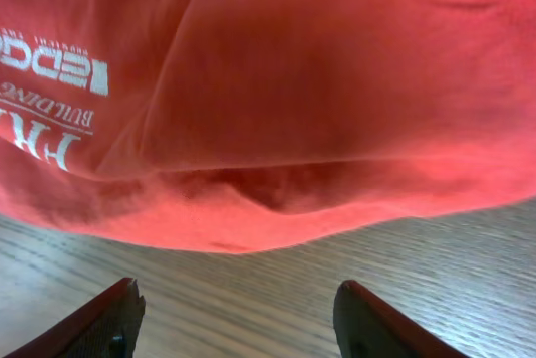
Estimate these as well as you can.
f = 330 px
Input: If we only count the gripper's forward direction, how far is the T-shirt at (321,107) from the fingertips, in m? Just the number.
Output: 0.029
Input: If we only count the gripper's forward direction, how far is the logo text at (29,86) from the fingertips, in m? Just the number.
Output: 0.086
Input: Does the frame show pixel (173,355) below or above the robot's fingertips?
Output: below
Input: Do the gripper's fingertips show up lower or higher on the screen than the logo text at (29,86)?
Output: lower
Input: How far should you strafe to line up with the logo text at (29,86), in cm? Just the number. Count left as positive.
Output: +10.0
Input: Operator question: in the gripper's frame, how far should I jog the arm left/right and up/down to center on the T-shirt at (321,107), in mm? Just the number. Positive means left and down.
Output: (-26, -49)
